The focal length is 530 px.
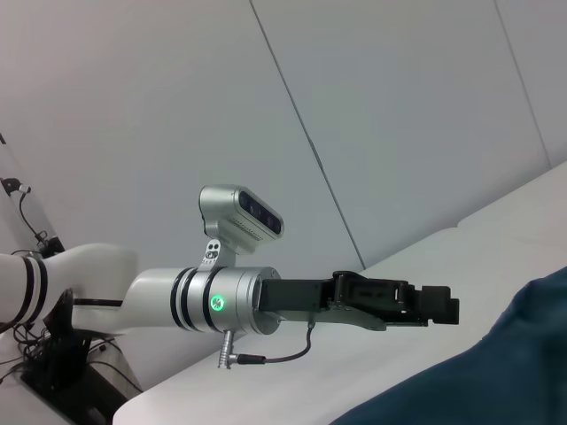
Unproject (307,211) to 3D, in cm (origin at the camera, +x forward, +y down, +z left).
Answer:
(86.1, -0.5, -3.1)

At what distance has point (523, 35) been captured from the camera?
902mm

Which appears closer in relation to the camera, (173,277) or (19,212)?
(173,277)

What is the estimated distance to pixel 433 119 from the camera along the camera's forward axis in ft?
2.91

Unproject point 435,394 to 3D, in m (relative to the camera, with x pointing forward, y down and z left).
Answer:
(0.473, 0.157, -0.128)

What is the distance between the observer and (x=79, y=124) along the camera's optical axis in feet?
2.50

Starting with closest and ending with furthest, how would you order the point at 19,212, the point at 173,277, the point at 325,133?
the point at 173,277, the point at 325,133, the point at 19,212

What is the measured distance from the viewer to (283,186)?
0.84 meters

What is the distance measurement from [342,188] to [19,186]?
1.25m

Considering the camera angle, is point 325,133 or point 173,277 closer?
point 173,277

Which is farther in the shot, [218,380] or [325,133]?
[325,133]

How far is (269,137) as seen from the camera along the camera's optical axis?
32.58 inches

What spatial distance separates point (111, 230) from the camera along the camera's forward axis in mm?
795

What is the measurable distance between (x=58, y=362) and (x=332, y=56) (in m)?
1.29

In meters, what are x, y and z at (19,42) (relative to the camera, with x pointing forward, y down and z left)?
(0.726, -0.232, 0.360)

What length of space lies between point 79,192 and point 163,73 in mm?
209

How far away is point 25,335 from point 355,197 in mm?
1229

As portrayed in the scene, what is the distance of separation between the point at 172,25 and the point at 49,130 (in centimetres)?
22.7

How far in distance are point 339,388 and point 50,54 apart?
1.892 feet

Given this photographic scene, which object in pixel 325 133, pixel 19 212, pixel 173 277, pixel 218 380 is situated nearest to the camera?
pixel 173 277

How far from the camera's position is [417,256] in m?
0.83

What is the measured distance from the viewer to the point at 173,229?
2.673 feet

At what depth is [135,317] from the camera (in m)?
0.49
